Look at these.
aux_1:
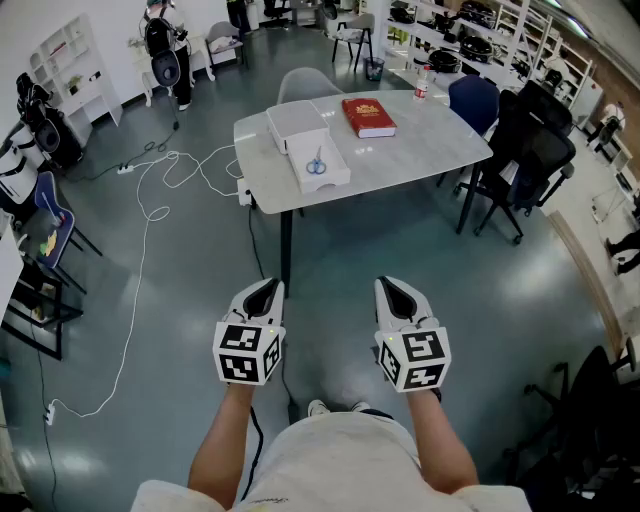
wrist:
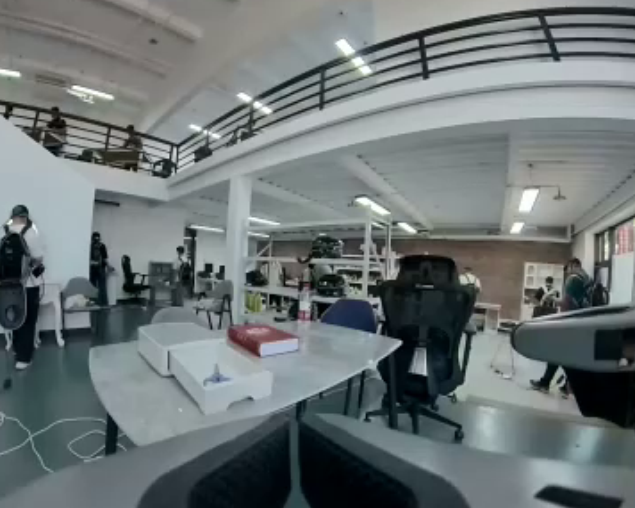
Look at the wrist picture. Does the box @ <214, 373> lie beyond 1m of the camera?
no

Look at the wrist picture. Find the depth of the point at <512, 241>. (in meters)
In camera coordinates, the point at <512, 241> has a depth of 5.55m.

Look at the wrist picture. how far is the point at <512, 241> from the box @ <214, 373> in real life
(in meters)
The Euclidean distance from the box @ <214, 373> to the point at <512, 241> measures 6.85m.

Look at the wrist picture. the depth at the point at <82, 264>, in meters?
The point at <82, 264> is at a depth of 2.75m.

